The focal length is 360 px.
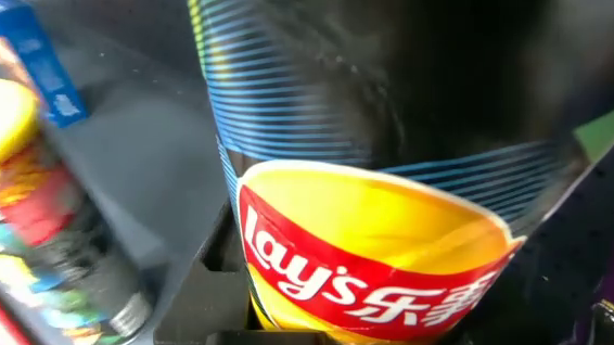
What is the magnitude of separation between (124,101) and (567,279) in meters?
0.559

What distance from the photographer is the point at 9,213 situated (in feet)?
0.531

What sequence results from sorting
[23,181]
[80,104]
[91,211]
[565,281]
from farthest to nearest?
[80,104] > [565,281] > [91,211] > [23,181]

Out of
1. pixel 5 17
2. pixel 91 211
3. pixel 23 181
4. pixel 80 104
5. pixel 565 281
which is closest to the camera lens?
pixel 23 181

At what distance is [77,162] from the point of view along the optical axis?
0.435m

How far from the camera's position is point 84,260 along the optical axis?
210 millimetres

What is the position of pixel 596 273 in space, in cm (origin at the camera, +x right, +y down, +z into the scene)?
(23.3, 8.2, 28.2)

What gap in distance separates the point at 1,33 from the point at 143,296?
318 millimetres

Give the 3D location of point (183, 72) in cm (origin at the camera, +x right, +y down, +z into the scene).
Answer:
(-16.9, -13.8, 48.5)

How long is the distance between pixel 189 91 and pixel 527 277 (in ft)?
1.503

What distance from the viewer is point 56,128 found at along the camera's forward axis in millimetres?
465

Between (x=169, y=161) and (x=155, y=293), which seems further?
(x=169, y=161)

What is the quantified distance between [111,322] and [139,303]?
2.5cm

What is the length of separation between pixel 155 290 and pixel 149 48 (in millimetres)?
340

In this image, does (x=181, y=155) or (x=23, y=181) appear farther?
(x=181, y=155)

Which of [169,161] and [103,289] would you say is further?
[169,161]

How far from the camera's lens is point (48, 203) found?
177mm

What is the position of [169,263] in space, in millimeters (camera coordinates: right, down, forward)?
(-139, 92, 357)

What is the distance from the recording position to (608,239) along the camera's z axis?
26.4 centimetres

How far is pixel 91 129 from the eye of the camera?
0.468m

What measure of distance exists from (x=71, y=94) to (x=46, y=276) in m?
0.335

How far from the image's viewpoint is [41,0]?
0.622 m

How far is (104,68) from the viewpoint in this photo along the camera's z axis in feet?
1.826
